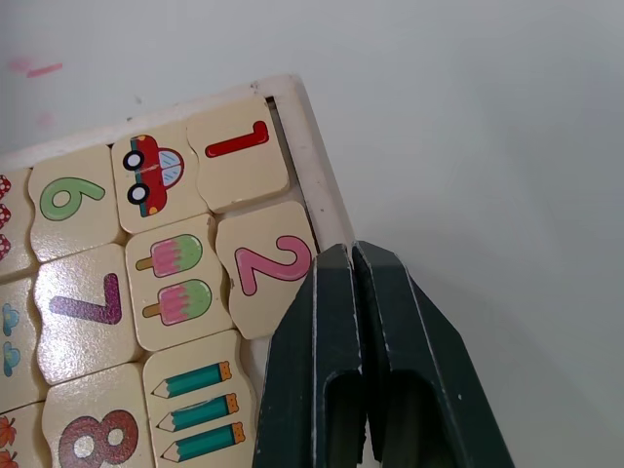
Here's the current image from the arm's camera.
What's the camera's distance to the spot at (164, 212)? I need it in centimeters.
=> 11.9 centimeters
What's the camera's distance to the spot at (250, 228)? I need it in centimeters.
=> 11.5 centimeters
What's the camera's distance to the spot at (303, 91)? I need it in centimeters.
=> 13.2 centimeters
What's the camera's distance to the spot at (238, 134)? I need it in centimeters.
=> 12.5 centimeters
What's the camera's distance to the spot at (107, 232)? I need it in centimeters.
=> 11.8 centimeters
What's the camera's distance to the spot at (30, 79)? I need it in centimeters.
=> 14.3 centimeters
